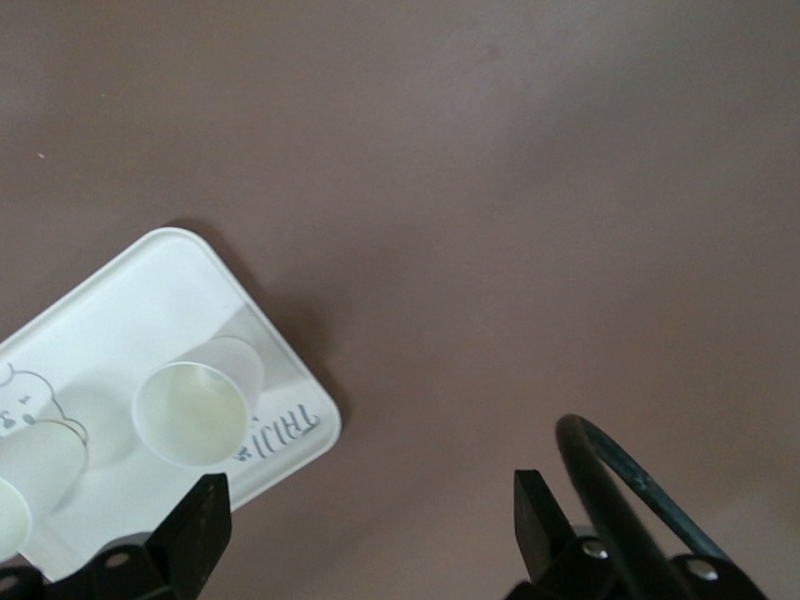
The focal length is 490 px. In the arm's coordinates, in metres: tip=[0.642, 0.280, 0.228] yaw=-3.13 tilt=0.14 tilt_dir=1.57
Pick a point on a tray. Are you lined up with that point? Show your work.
Tray: at (164, 281)
Spot straight below the gripper: (386, 305)
Gap right in the picture ~ -0.170 m
Gap up in the picture ~ 0.024 m
Picture right, in the arm's axes = (cos(yaw), sin(yaw)) = (cos(-3.13), sin(-3.13)) = (-1.000, -0.012)
Picture up, in the arm's axes = (-sin(yaw), cos(yaw)) = (0.012, -1.000)
Move = gap right * picture right + gap up * picture up = -0.170 * (-1.000, -0.012) + 0.024 * (0.012, -1.000) = (0.170, -0.022) m
Goal = tip + move = (0.642, 0.280) + (0.170, -0.022) = (0.812, 0.258) m
Distance to move = sqrt(0.170**2 + (-0.022)**2) = 0.171 m
Lined up (within 0.02 m)? 0.171 >= 0.02, so no
